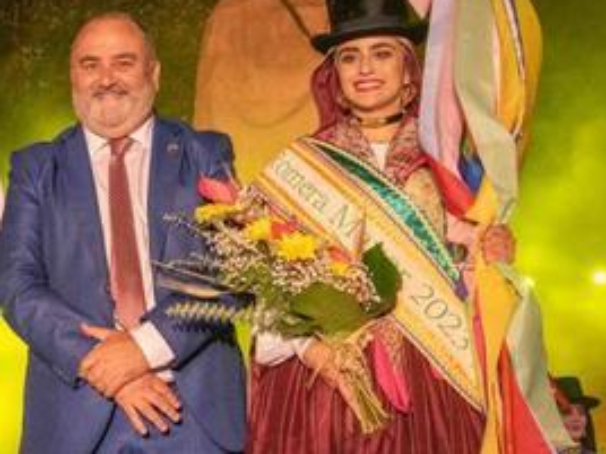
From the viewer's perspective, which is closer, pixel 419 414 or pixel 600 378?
pixel 419 414

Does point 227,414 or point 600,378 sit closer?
point 227,414

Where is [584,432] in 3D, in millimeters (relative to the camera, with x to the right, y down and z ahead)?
(1535, 1137, 9104)

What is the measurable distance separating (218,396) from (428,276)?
669 millimetres

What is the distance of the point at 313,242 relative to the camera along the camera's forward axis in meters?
4.28

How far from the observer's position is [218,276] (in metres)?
4.44

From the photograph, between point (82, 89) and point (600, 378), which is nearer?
point (82, 89)

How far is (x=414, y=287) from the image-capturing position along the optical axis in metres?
4.51

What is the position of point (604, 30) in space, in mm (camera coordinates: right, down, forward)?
(3526, -2314, 19804)

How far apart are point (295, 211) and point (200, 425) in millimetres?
671

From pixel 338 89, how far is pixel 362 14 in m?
0.25

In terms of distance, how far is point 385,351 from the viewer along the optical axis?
4.42 meters

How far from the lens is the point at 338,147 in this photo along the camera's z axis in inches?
186

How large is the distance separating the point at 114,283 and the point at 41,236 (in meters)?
0.27

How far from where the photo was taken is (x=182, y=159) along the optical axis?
4.77 m

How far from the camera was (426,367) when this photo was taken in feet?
14.6

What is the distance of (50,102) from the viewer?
14.3 meters

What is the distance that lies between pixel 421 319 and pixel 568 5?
15460mm

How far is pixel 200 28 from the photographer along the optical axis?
1245cm

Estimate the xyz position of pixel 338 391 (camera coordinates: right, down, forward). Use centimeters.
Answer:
(9, 45, 440)

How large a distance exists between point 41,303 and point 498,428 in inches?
51.1
